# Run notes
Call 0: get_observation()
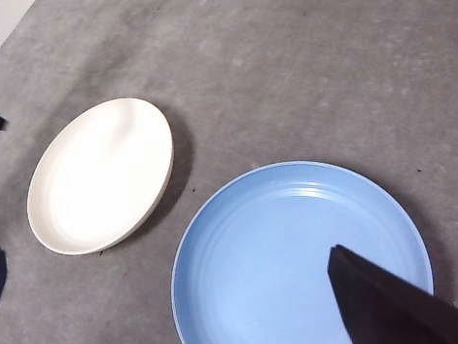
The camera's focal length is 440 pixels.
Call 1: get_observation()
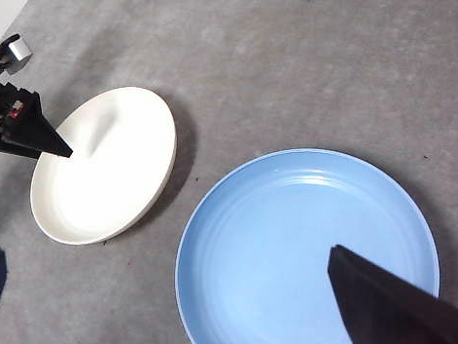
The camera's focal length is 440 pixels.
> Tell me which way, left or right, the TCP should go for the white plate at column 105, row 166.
Left, that's it.
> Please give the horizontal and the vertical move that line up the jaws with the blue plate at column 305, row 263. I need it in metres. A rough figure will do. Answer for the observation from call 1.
Go 0.11 metres to the right and 0.14 metres down.
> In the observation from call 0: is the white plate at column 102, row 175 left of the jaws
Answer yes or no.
yes
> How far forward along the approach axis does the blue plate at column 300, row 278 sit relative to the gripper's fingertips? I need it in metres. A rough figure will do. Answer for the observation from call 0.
0.19 metres from the fingertips.
